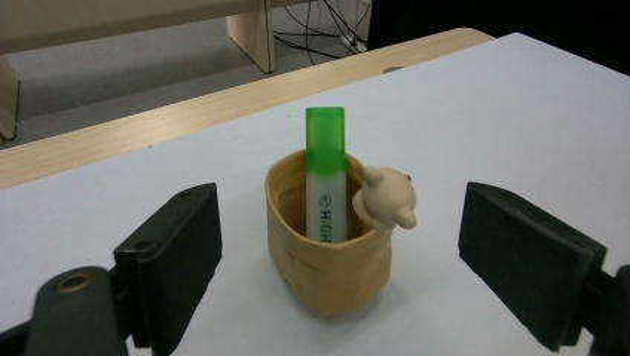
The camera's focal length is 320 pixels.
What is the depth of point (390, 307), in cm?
21.9
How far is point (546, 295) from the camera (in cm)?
7.1
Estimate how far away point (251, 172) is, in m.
0.302
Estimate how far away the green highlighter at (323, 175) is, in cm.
18.9
